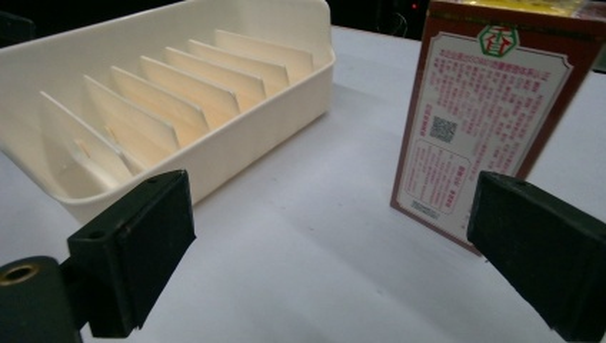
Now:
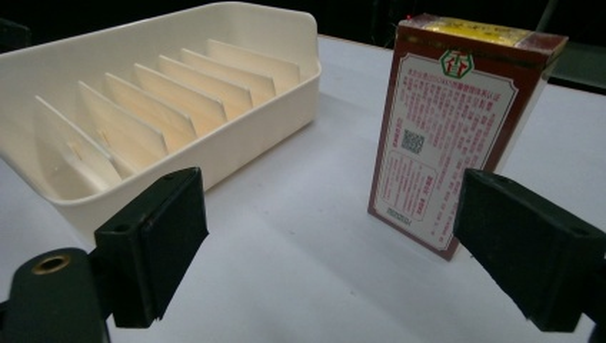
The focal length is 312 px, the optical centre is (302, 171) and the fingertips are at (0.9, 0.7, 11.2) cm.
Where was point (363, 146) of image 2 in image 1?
[381, 137]
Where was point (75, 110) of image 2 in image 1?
[81, 105]
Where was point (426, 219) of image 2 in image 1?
[456, 212]
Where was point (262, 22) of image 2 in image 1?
[272, 9]
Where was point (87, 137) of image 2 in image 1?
[96, 133]
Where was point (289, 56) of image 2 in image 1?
[301, 44]
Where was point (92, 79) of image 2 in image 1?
[97, 72]
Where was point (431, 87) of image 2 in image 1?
[466, 68]
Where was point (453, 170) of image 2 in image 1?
[489, 159]
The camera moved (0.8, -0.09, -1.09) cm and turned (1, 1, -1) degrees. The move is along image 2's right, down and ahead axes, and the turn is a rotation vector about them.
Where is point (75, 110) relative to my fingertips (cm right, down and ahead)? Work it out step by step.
Same point in image 1: (81, 105)
Lens distortion: small
Without the rotation = (81, 105) rotated by (-1, -1, 1) degrees = (75, 106)
Disparity in y = 106 - 110 = -4 px, too small to triangulate
Depth by eye: about 25.5 cm
Right of the camera: about -18.8 cm
Down from the camera: about -5.0 cm
From the fingertips = (right, down, depth) - fingertips = (-18.8, -5.0, 25.5) - (0.9, 0.7, 11.2) = (-19.7, -5.7, 14.3) cm
Between the fingers? no
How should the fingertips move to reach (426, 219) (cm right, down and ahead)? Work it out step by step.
Same point in image 1: (456, 212)
Lens distortion: small
Without the rotation = (456, 212) rotated by (-1, -1, 1) degrees = (449, 220)
Disparity in x = 449 - 426 = 23 px
Pixels from centre = 449 - 302 = 147 px
Depth = (focal length * move right - pixels from centre * move ahead) / disparity = (312 * 0.8 - 147 * (-1.09)) / 23 = (249.6 - (-160.23)) / 23 = 409.83 / 23 = 17.8 cm
Right of the camera = (x - centre x) * depth / focal length = (426 - 302) * 17.8 / 312 = 7.1 cm
Down from the camera = (y - centre y) * depth / focal length = (219 - 171) * 17.8 / 312 = 2.7 cm
From the fingertips = (right, down, depth) - fingertips = (7.1, 2.7, 17.8) - (0.9, 0.7, 11.2) = (6.2, 2.0, 6.6) cm
Between the fingers? no
